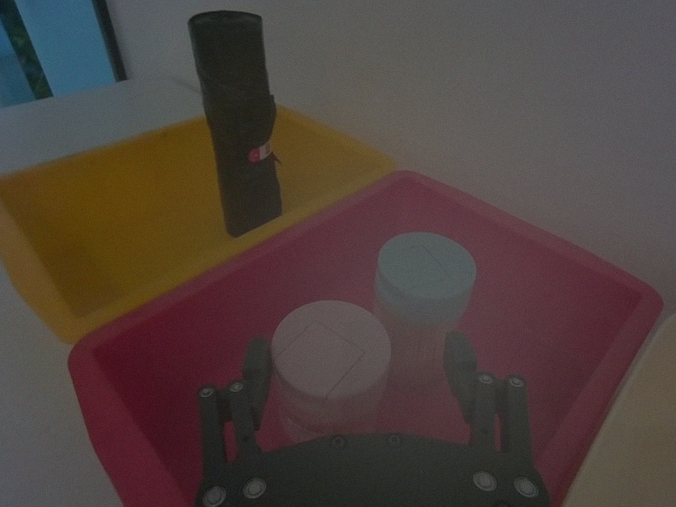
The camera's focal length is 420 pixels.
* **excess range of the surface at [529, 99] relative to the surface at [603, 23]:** 1.9in
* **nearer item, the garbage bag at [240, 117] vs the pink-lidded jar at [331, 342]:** the pink-lidded jar
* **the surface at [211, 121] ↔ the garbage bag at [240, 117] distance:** 0.9in
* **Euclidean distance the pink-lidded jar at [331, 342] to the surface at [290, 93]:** 14.7in
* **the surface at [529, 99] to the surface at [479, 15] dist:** 2.7in
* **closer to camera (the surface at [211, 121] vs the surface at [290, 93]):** the surface at [211, 121]
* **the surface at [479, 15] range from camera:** 11.4in
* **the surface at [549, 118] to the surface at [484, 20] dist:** 3.2in
